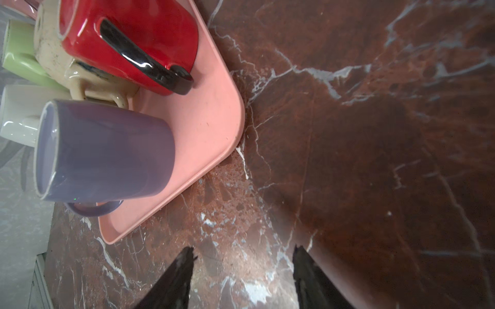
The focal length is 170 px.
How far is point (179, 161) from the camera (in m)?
0.18
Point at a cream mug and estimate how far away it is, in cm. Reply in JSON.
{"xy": [85, 79], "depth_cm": 19.2}
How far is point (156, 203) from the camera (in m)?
0.20
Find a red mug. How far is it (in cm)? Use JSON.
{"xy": [133, 37], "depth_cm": 13.5}
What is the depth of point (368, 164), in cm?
9.7
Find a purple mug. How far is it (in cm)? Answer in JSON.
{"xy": [105, 149], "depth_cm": 13.9}
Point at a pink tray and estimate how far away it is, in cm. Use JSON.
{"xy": [203, 116], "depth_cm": 16.6}
